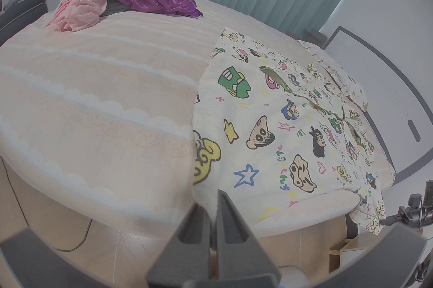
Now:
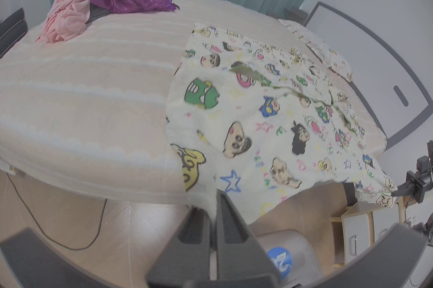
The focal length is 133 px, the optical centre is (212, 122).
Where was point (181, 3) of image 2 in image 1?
[205, 11]
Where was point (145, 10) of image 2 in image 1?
[166, 12]
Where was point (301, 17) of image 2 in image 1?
[320, 40]
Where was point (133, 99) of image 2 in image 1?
[136, 121]
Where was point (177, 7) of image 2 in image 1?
[201, 14]
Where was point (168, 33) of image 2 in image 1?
[189, 40]
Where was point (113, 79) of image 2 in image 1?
[115, 88]
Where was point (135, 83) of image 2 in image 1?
[142, 99]
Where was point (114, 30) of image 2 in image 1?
[129, 28]
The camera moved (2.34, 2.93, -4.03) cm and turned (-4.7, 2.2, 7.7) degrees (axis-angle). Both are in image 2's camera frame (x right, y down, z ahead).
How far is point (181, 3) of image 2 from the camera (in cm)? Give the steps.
Same point in image 1: (205, 11)
Lens distortion: too large to triangulate
Depth by eye: about 51.2 cm
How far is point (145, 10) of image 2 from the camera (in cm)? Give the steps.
Same point in image 1: (166, 12)
Lens distortion: too large to triangulate
Depth by eye: about 33.6 cm
